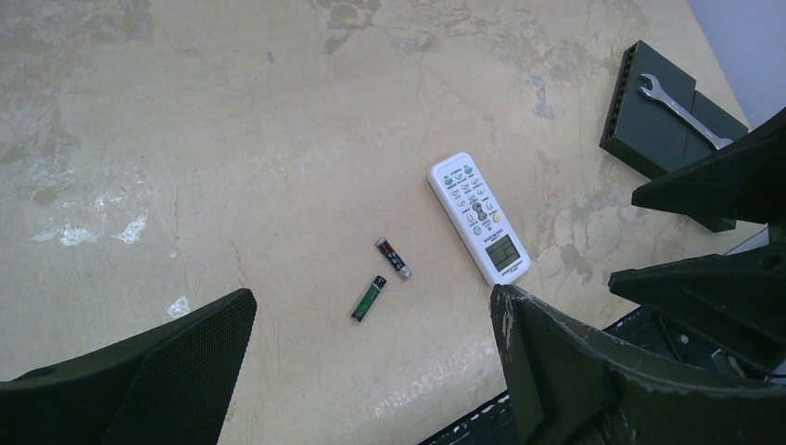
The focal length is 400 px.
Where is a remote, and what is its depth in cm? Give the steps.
Location: (457, 181)
Edges: (445, 160), (514, 280)
Size in pixels = sqrt((514 - 445)^2 + (280 - 160)^2) = 138 px
Actual size: about 13.0 cm
Distance = focal length * actual size / size in pixels = 400 * 13.0 / 138 = 37.7 cm
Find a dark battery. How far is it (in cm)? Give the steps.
Location: (383, 246)
Edges: (378, 239), (407, 277)
Size in pixels = sqrt((407 - 378)^2 + (277 - 239)^2) = 48 px
Actual size: about 4.3 cm
Distance = focal length * actual size / size in pixels = 400 * 4.3 / 48 = 35.8 cm
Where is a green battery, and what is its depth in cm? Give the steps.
Location: (377, 285)
Edges: (355, 319), (382, 277)
Size in pixels = sqrt((382 - 355)^2 + (319 - 277)^2) = 50 px
Actual size: about 4.2 cm
Distance = focal length * actual size / size in pixels = 400 * 4.2 / 50 = 33.6 cm
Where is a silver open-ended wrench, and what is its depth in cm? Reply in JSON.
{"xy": [653, 93], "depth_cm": 47.9}
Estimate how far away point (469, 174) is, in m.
0.382
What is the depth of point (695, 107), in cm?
50.5
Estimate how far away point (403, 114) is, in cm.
39.9
